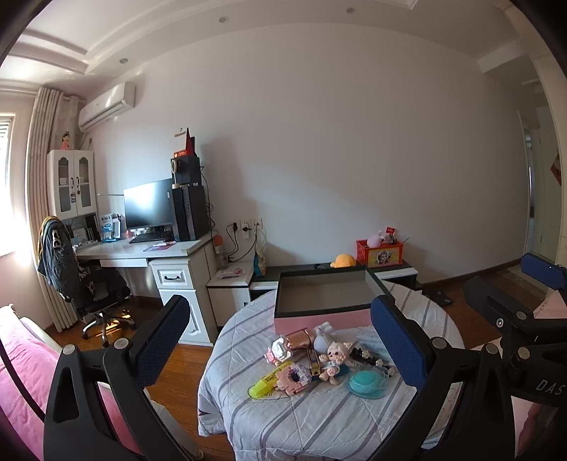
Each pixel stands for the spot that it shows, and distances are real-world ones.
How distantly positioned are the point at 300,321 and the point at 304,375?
0.150m

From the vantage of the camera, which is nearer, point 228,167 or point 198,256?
point 198,256

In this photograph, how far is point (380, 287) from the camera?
52.0 centimetres

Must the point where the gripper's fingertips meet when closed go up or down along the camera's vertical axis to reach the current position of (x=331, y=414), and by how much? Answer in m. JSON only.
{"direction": "down", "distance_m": 0.225}

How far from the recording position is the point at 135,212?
5.069 ft

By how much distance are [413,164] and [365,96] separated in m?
0.680

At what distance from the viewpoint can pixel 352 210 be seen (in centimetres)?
161.0

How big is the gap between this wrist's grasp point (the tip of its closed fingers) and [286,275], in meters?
0.547

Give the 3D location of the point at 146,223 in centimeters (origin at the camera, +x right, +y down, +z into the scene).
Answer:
(-108.4, -8.3, 155.6)

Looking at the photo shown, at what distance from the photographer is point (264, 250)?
1704 mm

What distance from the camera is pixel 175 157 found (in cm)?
133.0

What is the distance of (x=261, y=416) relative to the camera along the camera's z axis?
23.7 cm

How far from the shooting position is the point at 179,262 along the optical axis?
1.186m

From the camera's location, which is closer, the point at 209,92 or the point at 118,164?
the point at 209,92

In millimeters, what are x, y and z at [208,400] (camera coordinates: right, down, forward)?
(-140, 335, 327)

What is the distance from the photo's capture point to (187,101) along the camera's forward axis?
1.510 m

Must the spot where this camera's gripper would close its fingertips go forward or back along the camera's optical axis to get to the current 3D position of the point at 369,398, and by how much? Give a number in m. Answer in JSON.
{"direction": "forward", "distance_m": 0.109}

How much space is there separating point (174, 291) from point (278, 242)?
855 mm

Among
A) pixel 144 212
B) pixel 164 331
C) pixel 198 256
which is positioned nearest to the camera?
pixel 164 331

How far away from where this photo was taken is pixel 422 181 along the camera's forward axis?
5.009 ft

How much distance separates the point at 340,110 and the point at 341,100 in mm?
87

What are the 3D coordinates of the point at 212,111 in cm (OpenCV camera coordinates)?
(-53.7, -99.3, 152.3)

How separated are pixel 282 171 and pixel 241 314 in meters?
1.256

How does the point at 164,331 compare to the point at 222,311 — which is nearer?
the point at 164,331

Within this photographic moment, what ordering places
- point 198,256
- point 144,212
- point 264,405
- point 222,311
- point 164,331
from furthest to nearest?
point 144,212
point 222,311
point 198,256
point 264,405
point 164,331

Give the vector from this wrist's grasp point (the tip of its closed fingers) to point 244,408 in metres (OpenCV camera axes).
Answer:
(-0.052, 0.236, 0.123)

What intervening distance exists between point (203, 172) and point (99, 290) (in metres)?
1.316
